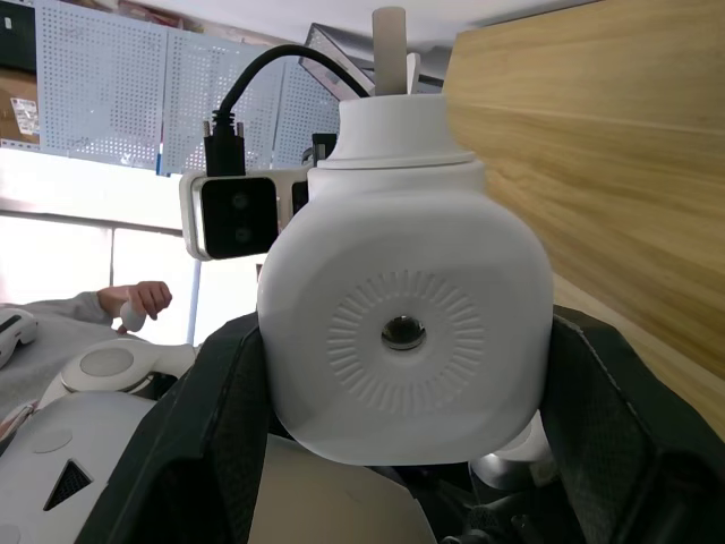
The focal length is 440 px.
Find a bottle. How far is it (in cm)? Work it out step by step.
Pixel: (406, 295)
Edge pixels: (405, 95), (405, 464)
Apparent span = 464 - 95 = 369 px
True span: about 7.4 cm
Depth = focal length * true span / apparent span = 440 * 7.4 / 369 = 8.8 cm
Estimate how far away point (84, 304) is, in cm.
99.5
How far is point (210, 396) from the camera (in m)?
0.066
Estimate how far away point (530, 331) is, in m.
0.083
